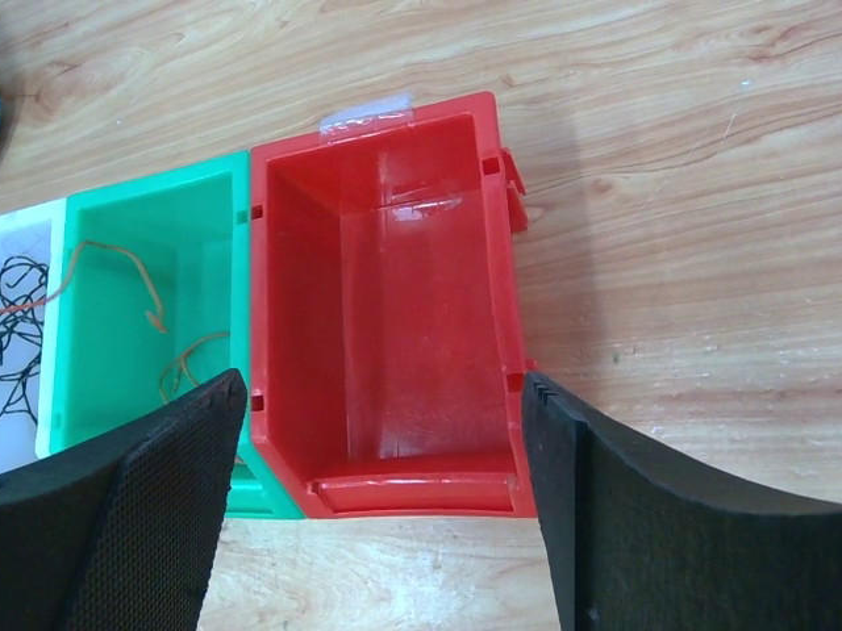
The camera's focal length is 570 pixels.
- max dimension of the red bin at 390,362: 18.1 centimeters
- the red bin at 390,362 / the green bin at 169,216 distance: 15.1 centimeters
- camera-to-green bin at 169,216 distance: 32.2 centimeters
